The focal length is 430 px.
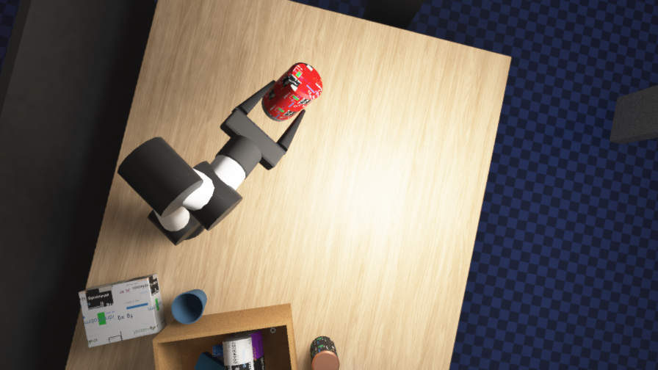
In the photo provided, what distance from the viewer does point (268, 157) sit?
821mm

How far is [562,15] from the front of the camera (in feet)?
6.551

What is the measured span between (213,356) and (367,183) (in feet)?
1.886

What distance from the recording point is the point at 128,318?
1036 millimetres

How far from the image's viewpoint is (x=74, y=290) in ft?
4.289

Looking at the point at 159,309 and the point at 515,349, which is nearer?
the point at 159,309

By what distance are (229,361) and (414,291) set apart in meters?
0.504

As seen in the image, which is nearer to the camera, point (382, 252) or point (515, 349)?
point (382, 252)

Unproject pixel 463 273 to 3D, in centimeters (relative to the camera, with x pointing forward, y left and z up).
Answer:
(117.9, -36.6, -24.0)

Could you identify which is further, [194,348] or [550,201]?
[550,201]

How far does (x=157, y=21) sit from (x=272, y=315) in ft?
2.665

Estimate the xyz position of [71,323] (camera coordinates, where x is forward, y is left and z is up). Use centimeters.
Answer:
(133.8, 79.3, -42.6)

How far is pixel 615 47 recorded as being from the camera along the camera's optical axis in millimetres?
2011

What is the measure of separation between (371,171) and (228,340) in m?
0.550

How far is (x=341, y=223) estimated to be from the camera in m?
1.159

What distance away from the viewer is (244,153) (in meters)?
0.774

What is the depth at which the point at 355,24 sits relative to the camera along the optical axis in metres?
1.184

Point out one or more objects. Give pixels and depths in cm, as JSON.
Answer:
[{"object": "cup", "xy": [189, 306], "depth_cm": 111.2}, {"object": "box", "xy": [122, 310], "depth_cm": 103.6}, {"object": "jar", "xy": [292, 92], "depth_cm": 84.0}, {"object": "can", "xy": [324, 354], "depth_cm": 102.0}]
